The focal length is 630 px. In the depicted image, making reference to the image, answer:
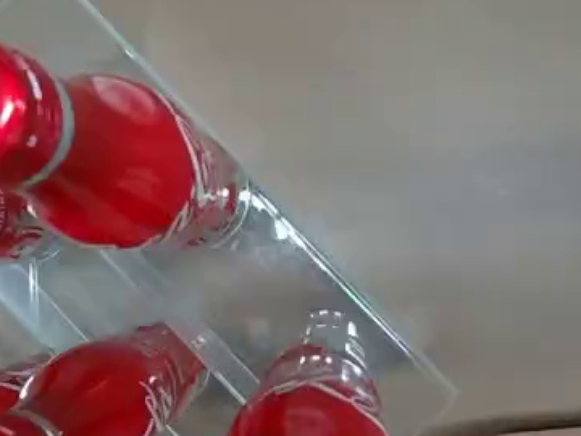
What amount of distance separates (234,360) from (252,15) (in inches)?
9.52

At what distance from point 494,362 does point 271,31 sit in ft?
0.910

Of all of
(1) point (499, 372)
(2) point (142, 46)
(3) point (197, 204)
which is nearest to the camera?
(3) point (197, 204)

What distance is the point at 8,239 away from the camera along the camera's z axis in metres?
0.306

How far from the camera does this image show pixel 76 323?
17.69 inches

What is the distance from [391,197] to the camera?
43.1 cm

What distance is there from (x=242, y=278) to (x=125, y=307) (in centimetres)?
8.6

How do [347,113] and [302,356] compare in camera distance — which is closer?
[302,356]

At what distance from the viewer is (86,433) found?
0.206 metres

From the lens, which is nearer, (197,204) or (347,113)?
(197,204)

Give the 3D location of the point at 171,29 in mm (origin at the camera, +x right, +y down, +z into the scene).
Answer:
(-82, -132, 453)

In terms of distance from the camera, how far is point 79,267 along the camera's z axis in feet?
1.473

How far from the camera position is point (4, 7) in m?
0.466

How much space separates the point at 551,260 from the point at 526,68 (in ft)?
0.437

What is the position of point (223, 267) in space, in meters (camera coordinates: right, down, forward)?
(-0.046, 0.035, 0.440)

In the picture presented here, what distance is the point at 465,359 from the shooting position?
421 millimetres

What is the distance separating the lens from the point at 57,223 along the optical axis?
0.171m

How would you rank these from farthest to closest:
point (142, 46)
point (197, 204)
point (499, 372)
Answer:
point (142, 46) > point (499, 372) > point (197, 204)

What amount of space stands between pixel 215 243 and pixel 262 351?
82mm

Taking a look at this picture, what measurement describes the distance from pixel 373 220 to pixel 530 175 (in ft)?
0.367

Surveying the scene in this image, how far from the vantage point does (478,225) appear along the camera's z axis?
1.389 feet

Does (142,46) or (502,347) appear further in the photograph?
(142,46)

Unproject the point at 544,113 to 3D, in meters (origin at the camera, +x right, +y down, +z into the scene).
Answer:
(0.175, -0.071, 0.422)
